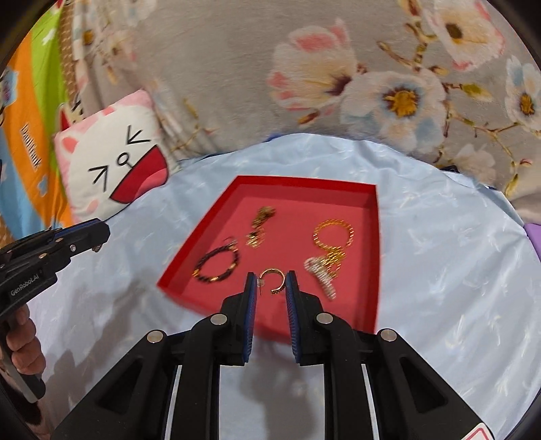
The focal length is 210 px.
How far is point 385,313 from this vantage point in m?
0.200

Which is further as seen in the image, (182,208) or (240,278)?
(182,208)

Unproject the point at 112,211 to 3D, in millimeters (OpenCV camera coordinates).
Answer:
(-421, -42, 435)

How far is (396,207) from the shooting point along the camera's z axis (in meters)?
0.295

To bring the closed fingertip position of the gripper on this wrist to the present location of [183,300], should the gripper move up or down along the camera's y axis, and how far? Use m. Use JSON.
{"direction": "down", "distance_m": 0.043}

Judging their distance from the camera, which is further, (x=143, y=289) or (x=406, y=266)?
(x=143, y=289)

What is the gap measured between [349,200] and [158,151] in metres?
0.487

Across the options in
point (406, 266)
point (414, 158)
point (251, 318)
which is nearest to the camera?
point (251, 318)

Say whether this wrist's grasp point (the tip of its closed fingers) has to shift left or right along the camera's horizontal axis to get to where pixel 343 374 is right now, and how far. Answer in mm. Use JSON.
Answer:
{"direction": "right", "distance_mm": 20}

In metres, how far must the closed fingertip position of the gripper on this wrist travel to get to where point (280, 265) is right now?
0.146

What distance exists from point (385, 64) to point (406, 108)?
0.091 meters

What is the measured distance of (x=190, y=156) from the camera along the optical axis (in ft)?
1.895

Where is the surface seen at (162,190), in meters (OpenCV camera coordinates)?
(-0.261, -0.089, 0.448)

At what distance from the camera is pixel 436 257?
22.7 cm

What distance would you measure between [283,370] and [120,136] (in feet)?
1.976

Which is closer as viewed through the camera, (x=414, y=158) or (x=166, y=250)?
(x=166, y=250)

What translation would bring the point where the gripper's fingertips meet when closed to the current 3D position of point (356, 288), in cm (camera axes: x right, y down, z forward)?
(10.1, 3.7, 10.1)

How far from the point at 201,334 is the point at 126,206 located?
55.2 centimetres

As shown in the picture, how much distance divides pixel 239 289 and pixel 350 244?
16.2 cm

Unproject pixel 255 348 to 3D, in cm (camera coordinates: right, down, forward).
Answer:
(-1.7, 13.0, 19.8)

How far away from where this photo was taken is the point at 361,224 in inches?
11.76

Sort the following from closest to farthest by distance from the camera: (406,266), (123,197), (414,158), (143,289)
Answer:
(406,266)
(143,289)
(414,158)
(123,197)

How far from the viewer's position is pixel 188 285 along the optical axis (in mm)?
269

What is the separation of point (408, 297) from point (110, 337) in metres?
0.411

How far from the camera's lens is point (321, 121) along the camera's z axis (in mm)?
383

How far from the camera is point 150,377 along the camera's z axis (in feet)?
0.147

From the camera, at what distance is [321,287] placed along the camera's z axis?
0.790 ft
